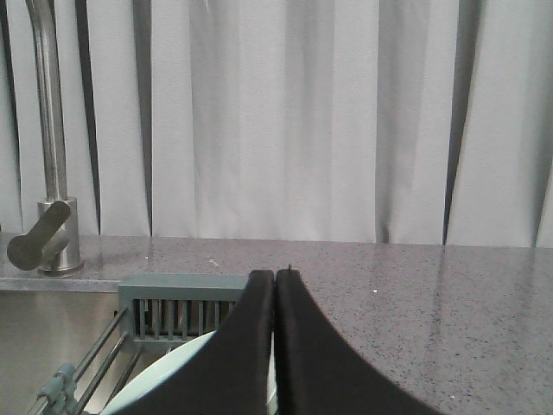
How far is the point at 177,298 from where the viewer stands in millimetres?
500

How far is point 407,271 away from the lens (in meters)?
0.56

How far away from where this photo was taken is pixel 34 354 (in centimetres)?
52.8

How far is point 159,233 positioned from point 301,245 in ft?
0.74

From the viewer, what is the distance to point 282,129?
650 millimetres

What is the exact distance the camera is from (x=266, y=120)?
0.64 meters

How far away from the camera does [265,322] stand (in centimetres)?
8.8

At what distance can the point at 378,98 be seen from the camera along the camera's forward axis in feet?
2.13

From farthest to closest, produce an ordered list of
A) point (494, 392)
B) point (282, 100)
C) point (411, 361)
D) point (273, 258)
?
1. point (282, 100)
2. point (273, 258)
3. point (411, 361)
4. point (494, 392)

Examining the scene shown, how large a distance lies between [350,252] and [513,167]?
0.926ft

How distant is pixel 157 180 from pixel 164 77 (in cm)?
15.3

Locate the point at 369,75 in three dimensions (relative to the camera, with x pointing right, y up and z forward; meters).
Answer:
(0.134, 0.174, 0.629)

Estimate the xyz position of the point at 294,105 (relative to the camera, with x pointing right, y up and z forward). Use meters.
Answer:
(0.026, 0.136, 0.655)

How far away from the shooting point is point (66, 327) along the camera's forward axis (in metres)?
0.52

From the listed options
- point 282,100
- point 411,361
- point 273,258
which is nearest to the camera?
point 411,361

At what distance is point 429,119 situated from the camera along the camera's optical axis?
639 mm

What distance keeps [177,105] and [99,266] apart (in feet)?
0.82

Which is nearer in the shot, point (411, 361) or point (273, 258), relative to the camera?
point (411, 361)

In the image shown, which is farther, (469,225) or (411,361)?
(469,225)

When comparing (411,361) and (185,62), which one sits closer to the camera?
(411,361)

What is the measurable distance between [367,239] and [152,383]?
15.48 inches

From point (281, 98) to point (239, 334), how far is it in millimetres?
582

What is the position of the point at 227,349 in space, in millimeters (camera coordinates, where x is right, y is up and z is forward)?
(-9, -28, 77)
